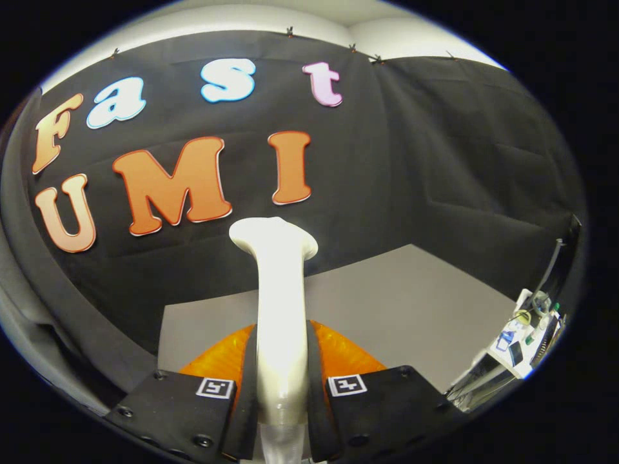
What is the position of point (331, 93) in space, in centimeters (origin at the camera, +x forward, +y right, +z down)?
(76.0, 12.4, -72.4)

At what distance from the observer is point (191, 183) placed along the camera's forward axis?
60.5 cm

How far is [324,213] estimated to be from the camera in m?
0.940

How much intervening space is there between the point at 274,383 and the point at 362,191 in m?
1.034

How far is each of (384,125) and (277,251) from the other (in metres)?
1.166

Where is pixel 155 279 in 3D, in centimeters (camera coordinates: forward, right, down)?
(60.3, -55.8, 19.6)

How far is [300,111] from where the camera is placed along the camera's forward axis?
722 millimetres

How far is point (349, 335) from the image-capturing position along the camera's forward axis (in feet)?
0.751

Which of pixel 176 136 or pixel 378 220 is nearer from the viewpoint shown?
pixel 176 136

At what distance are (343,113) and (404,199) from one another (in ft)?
1.976

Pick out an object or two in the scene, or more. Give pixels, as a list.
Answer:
- white stand [516, 351]

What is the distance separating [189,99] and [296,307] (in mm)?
784

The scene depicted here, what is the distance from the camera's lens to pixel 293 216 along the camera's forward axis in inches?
33.80

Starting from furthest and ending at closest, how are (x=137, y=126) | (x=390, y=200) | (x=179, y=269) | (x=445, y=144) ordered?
1. (x=390, y=200)
2. (x=445, y=144)
3. (x=179, y=269)
4. (x=137, y=126)

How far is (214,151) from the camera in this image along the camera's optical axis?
610 millimetres

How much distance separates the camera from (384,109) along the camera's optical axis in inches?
37.00

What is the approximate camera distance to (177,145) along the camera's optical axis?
0.537m

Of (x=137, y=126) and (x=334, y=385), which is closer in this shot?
(x=334, y=385)
